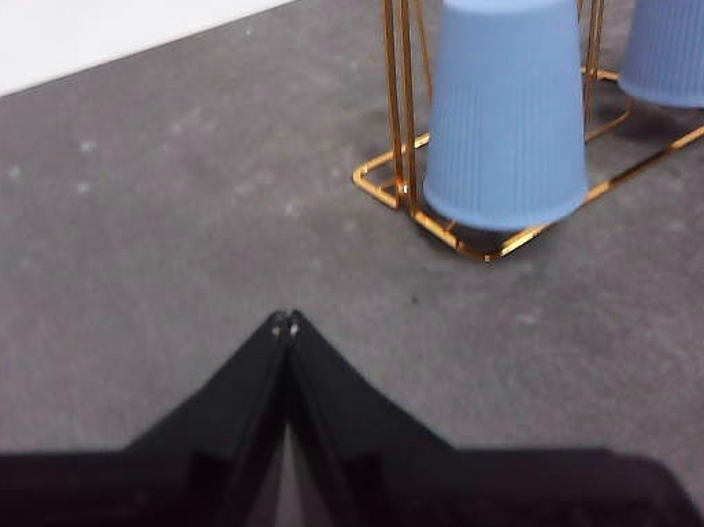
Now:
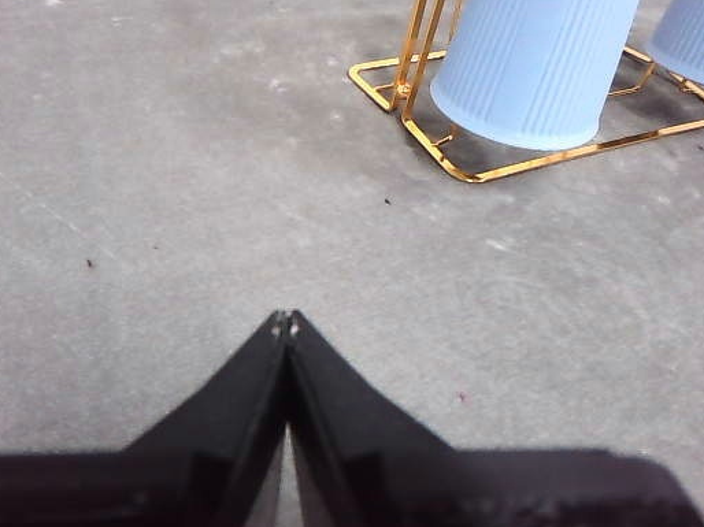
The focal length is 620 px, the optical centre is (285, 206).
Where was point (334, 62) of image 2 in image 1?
[338, 171]
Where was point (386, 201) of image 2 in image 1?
[414, 301]
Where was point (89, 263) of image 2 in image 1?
hidden
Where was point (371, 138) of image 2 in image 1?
[387, 240]
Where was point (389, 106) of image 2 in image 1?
[396, 202]
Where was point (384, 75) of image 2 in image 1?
[385, 172]
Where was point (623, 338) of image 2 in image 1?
[667, 385]
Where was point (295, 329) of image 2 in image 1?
on the gripper
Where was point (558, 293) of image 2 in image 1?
[594, 354]
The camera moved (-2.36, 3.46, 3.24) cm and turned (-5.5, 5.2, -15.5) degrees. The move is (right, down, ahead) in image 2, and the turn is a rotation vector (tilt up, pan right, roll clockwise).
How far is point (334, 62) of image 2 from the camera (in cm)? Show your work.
Same point in image 1: (338, 171)
Lens distortion: small
With the camera's turn undone = (338, 171) rotated by (5.5, -5.2, 15.5) degrees = (298, 120)
Parallax in y = 120 − 62 = 58 px
Pixels from centre = 120 − 206 = -86 px
Depth = (focal length × move down − pixels from centre × move ahead) / parallax = (620 × 3.46 − (-86) × 3.24) / 58 = (2145.2 − (-278.64)) / 58 = 2423.84 / 58 = 41.8 cm
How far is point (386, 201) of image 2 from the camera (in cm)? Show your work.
Same point in image 1: (414, 301)
Lens distortion: small
With the camera's turn undone = (414, 301) rotated by (5.5, -5.2, 15.5) degrees = (334, 263)
Parallax in y = 263 − 201 = 62 px
Pixels from centre = 263 − 206 = 57 px
Depth = (focal length × move down − pixels from centre × move ahead) / parallax = (620 × 3.46 − 57 × 3.24) / 62 = (2145.2 − 184.68) / 62 = 1960.52 / 62 = 31.6 cm
